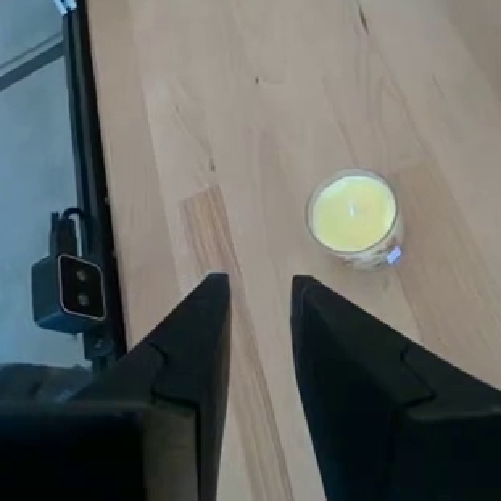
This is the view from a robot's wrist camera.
[request] Determine whether the yellow candle is wider than 3 inches.
[reply] No
